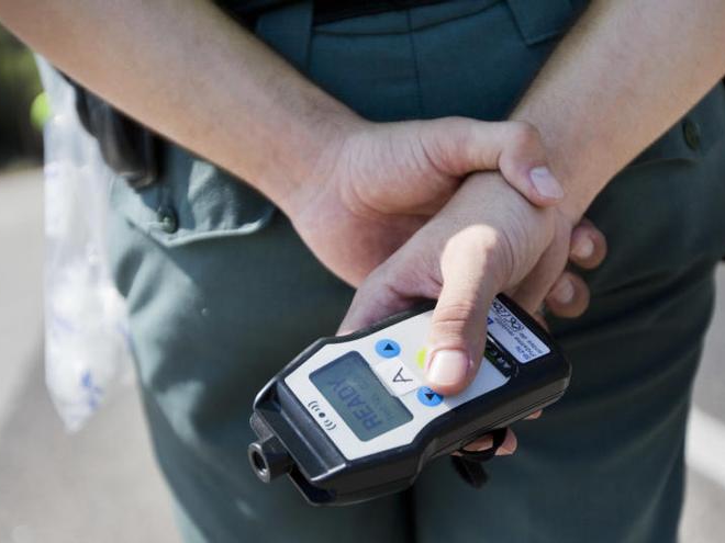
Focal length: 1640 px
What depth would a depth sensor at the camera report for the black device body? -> Approximately 0.709 metres
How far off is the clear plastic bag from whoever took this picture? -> Approximately 1.067 metres
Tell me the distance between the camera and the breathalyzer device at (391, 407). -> Approximately 0.733 metres
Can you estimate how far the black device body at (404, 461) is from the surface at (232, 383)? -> Approximately 0.180 metres
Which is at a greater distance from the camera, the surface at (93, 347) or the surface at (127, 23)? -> The surface at (93, 347)
